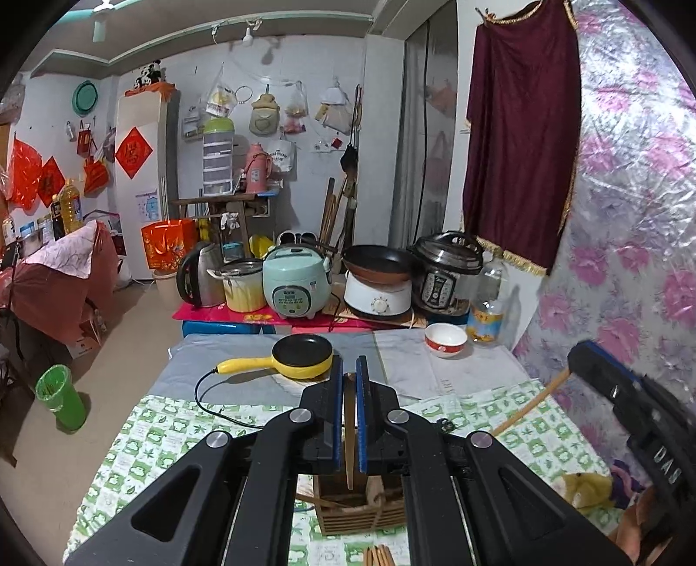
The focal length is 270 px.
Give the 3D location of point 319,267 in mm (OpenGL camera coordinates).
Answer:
(-90, 85, -795)

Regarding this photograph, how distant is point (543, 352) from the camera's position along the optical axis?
604mm

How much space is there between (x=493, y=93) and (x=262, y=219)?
1794 mm

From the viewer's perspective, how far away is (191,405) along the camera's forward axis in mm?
471

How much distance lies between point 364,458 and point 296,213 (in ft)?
7.741

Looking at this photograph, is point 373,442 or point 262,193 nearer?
point 373,442

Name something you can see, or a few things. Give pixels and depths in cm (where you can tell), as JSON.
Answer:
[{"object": "bottle", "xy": [487, 305], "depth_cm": 69.4}, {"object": "yellow pan", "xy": [299, 355], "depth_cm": 61.9}, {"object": "red-and-white bowl", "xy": [446, 339], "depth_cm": 68.4}, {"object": "green-checked bench", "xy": [165, 436], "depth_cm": 37.4}, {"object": "slatted wooden utensil holder", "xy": [360, 500]}]

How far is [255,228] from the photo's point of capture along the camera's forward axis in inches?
78.46

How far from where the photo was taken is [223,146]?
5.108ft

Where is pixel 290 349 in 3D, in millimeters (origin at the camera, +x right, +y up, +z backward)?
(-143, -130, -637)

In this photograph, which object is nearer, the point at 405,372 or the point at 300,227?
the point at 405,372

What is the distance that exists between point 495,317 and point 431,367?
24.1cm

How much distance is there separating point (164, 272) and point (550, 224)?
6.879 ft

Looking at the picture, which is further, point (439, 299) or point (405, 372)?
point (439, 299)

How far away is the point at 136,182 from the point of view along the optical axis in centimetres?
154.2

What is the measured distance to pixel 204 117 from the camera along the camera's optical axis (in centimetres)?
165.0

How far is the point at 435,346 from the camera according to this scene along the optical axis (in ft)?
2.204

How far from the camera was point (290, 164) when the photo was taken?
1962 mm
